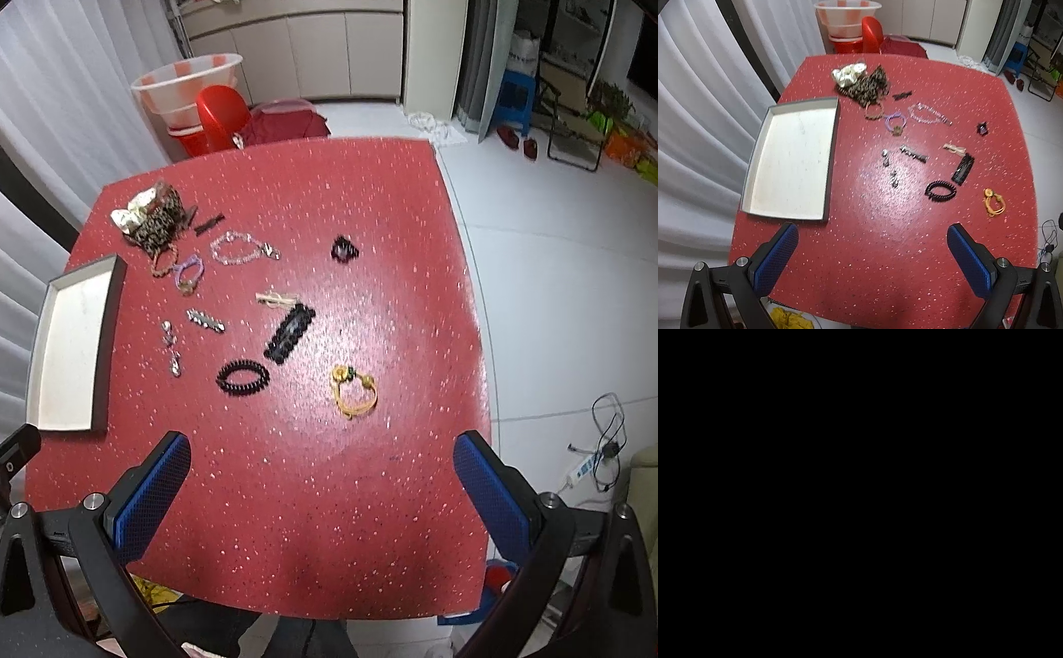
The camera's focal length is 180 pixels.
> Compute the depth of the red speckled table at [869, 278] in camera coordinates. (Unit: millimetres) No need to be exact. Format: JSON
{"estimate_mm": 276}
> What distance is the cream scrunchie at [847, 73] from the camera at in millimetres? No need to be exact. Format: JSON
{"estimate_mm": 440}
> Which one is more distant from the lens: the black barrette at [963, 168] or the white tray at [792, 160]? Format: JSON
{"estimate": "white tray"}
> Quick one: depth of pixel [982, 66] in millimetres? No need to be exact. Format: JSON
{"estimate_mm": 1259}
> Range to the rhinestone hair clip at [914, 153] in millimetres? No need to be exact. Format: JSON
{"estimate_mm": 360}
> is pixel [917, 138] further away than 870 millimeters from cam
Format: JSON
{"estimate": false}
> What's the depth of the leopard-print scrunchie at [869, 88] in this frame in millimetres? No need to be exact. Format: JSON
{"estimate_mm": 412}
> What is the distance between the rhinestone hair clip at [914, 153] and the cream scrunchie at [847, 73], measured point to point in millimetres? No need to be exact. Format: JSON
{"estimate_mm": 282}
